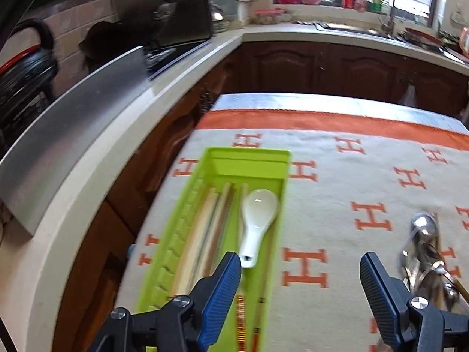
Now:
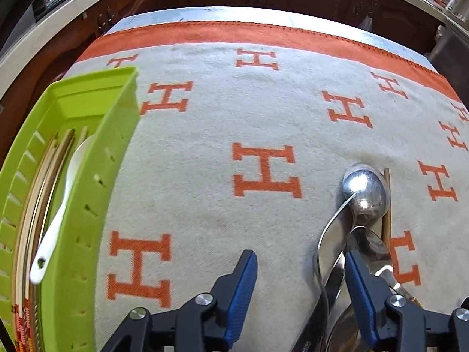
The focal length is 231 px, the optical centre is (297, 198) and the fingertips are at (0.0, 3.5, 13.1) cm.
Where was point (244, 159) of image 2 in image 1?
[359, 211]
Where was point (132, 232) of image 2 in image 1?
[299, 248]
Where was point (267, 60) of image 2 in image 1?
[356, 146]
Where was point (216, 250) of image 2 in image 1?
[352, 257]
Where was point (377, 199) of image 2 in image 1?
[432, 230]
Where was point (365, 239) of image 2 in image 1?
[428, 249]
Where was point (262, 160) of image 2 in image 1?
[368, 211]
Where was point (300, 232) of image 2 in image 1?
[393, 247]
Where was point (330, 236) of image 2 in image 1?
[408, 249]
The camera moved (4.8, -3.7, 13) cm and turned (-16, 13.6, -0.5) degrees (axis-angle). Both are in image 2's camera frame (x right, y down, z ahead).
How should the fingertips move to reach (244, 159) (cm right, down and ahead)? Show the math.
In image 1: (359, 211)
Lens distortion: too large to triangulate
Estimated depth ~ 16.1 cm
Right of the camera = (x - centre x) * depth / focal length = (244 - 297) * 16.1 / 231 = -3.7 cm
Down from the camera = (y - centre y) * depth / focal length = (159 - 198) * 16.1 / 231 = -2.7 cm
Offset = (right, down, depth) - fingertips = (-3.7, -2.7, 16.1) - (0.0, 3.5, 13.1) = (-3.7, -6.2, 3.0) cm
If I closed now, would that point be between the fingertips? no
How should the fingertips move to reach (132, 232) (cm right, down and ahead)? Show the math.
In image 1: (299, 248)
Lens distortion: too large to triangulate
Estimated depth ~ 11.9 cm
Right of the camera ~ -10.6 cm
Down from the camera ~ 2.2 cm
Offset = (right, down, depth) - fingertips = (-10.6, 2.2, 11.9) - (0.0, 3.5, 13.1) = (-10.6, -1.3, -1.2) cm
If I closed now, would that point be between the fingertips? no
